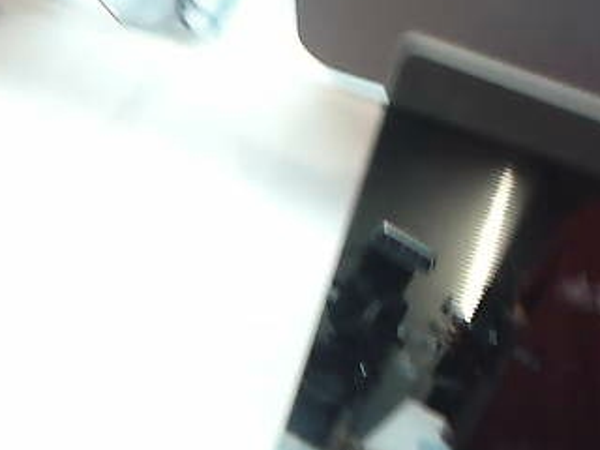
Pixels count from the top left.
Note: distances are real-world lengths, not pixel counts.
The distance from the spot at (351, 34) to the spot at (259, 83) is 96 mm.
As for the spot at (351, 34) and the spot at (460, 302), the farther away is the spot at (351, 34).
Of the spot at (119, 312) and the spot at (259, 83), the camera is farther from the spot at (259, 83).
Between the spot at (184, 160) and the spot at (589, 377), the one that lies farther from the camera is the spot at (184, 160).
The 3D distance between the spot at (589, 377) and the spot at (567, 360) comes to 11 mm.
